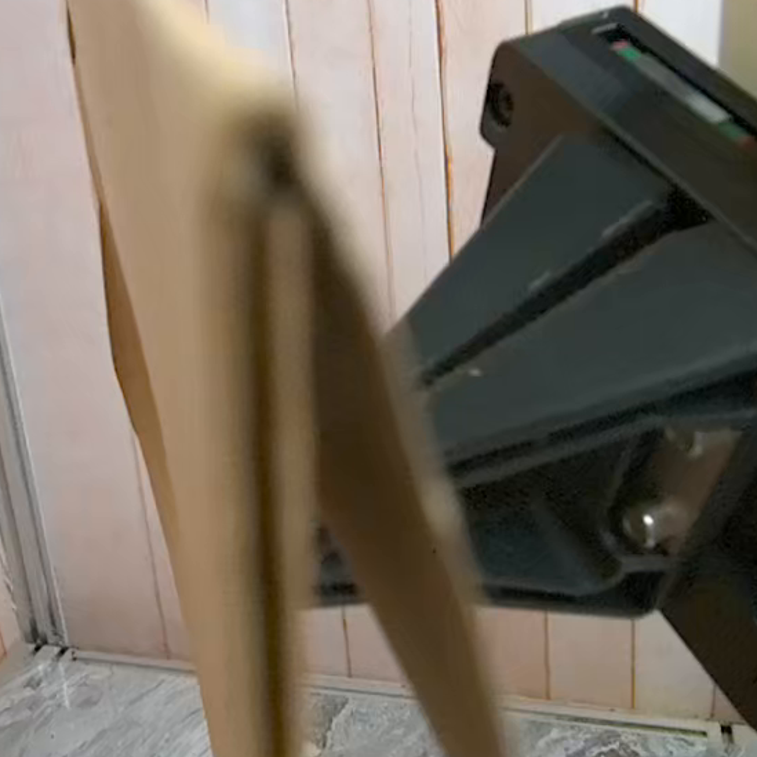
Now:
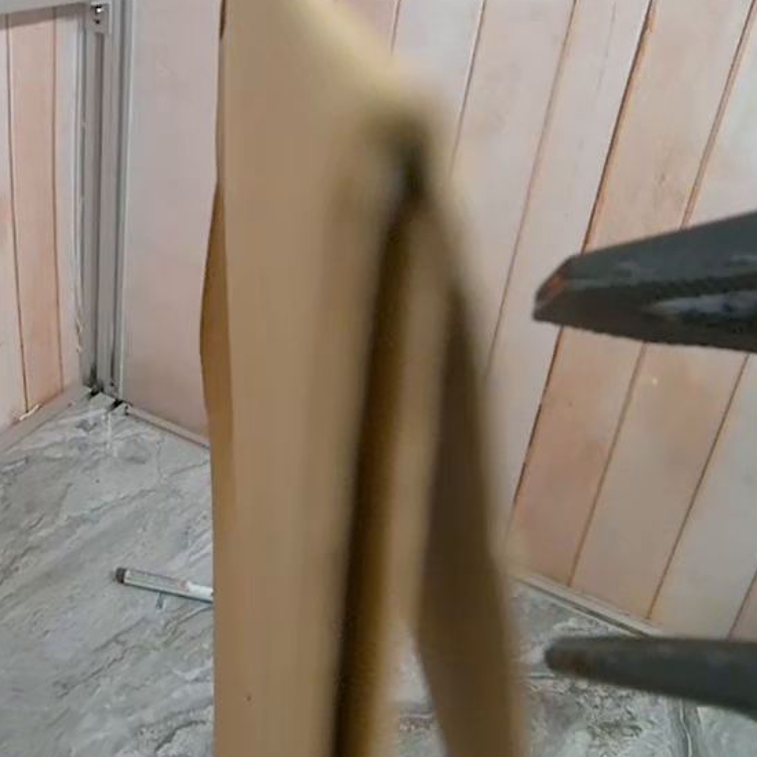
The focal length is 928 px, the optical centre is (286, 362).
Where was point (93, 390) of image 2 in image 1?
[36, 645]
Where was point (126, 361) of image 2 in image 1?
[64, 607]
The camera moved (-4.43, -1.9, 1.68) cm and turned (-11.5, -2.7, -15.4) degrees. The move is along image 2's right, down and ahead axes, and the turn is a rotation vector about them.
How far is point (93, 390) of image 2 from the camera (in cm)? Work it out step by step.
In image 1: (36, 645)
Lens distortion: small, but non-square pixels can throw off triangulation
Depth by eye ≈ 95.1 cm
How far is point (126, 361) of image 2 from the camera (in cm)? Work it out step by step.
In image 1: (64, 607)
Lens distortion: small, but non-square pixels can throw off triangulation
Depth by eye ≈ 96.3 cm
